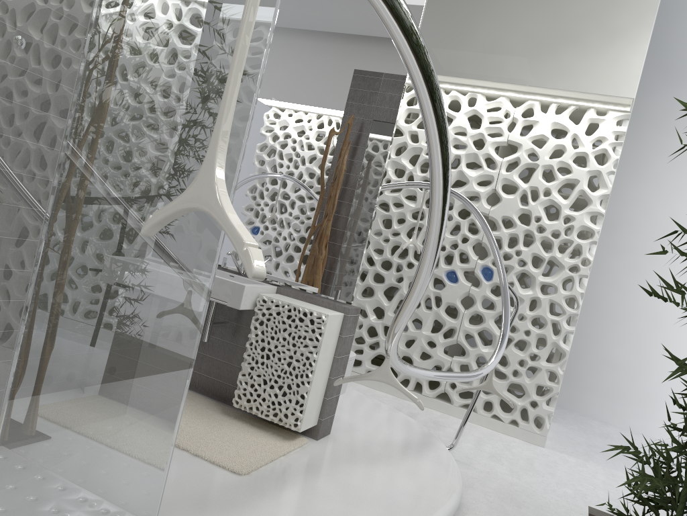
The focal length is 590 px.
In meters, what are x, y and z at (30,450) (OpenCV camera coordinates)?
(-0.87, 0.54, 1.66)

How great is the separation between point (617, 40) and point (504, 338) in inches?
112

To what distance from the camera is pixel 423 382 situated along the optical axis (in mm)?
5860

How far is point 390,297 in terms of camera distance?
6765mm

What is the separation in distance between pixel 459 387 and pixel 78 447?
4.40 metres

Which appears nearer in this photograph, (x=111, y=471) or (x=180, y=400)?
(x=111, y=471)

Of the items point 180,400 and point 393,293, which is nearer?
point 180,400

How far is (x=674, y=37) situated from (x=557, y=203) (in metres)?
3.48

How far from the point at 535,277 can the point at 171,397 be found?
163 inches

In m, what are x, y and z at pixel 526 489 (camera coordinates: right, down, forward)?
(1.29, 1.63, 4.19)

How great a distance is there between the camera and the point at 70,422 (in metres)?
1.77

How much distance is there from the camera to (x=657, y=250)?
718 centimetres

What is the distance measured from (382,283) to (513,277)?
1.31 meters

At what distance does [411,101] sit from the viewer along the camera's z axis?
6770 millimetres

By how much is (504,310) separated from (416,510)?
67.7 inches

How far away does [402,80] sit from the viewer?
376cm

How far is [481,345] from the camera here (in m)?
5.71

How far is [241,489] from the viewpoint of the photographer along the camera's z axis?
110 inches

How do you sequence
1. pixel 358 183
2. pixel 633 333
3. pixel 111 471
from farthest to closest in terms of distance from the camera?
pixel 633 333
pixel 358 183
pixel 111 471

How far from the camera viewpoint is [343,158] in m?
3.88

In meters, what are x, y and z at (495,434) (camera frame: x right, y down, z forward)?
(1.39, 1.62, 5.46)

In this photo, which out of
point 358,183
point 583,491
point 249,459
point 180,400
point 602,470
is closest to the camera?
point 180,400

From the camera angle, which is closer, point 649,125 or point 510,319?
point 510,319
